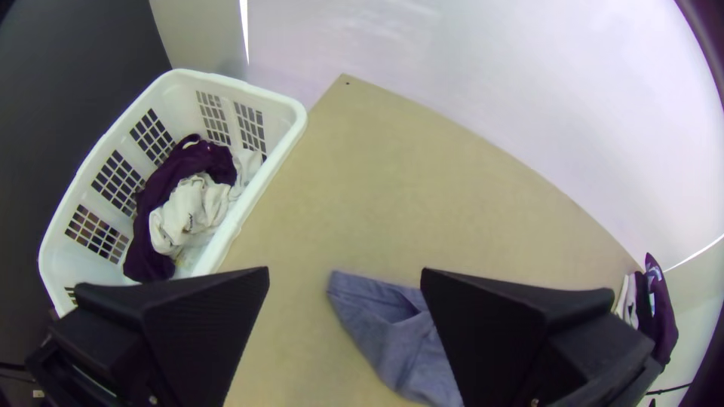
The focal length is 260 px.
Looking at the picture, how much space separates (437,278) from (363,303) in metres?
0.227

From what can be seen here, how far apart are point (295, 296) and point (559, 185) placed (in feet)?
2.350

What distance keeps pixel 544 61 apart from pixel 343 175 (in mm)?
465

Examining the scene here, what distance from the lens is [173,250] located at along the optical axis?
0.480m

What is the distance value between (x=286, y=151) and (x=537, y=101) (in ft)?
1.727

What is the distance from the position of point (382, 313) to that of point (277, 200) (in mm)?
200

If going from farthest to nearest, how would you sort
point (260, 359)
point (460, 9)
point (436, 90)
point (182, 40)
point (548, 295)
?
point (182, 40) > point (436, 90) > point (460, 9) > point (260, 359) > point (548, 295)

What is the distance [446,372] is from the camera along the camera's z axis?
0.867 feet

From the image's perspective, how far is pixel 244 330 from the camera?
0.083 meters

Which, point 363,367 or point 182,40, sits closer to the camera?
point 363,367

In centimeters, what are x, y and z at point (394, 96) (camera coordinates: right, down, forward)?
(9.6, -21.4, 45.8)

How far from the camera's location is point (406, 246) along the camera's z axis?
340 mm

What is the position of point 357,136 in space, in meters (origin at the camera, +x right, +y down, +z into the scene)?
(0.022, -0.116, 0.407)

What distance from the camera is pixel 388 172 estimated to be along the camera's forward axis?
0.385 m

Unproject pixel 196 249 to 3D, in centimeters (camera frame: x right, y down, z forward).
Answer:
(-34.0, 9.6, 52.8)

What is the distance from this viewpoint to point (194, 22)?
2.057 ft

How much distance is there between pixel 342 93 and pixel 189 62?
870 mm

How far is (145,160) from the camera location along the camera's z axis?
19.12 inches

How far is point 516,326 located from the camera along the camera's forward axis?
4.9 centimetres

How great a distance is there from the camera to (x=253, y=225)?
327 mm

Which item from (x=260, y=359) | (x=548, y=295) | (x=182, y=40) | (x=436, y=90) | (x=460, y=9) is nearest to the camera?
(x=548, y=295)

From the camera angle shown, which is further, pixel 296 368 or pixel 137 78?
pixel 137 78

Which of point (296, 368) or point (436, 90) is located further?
point (436, 90)
